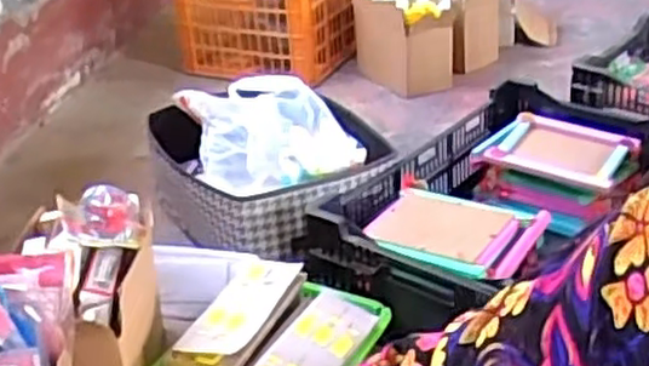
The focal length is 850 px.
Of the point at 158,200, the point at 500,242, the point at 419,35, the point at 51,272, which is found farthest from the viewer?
the point at 419,35

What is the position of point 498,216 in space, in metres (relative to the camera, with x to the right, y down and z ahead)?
(0.251, 0.048, 1.224)

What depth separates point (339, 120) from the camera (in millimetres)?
1521

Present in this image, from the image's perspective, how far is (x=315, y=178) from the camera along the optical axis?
4.553ft

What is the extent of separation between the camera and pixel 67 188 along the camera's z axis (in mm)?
2064

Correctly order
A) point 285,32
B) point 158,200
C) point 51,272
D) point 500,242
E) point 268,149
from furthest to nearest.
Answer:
point 285,32
point 158,200
point 268,149
point 500,242
point 51,272

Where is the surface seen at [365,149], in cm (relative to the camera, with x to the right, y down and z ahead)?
(6.8, -5.6, 141.6)

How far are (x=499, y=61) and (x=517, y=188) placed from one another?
2.902 ft

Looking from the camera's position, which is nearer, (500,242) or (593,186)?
(500,242)

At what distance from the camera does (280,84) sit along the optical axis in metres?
1.590

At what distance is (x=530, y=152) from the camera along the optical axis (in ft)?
4.906

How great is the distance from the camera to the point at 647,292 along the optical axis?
0.266 m

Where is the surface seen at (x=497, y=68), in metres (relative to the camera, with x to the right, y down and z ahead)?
(0.466, -0.308, 2.260)

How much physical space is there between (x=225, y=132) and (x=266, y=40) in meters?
0.781

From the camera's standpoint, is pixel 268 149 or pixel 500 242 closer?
pixel 500 242

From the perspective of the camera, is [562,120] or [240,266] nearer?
[240,266]

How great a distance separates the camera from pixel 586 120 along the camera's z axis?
1537mm

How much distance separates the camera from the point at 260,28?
2.293m

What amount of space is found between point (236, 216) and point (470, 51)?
43.33 inches

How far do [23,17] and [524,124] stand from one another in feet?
4.121

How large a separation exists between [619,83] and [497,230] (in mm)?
524

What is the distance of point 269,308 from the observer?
46.48 inches

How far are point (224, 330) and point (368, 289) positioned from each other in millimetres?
232
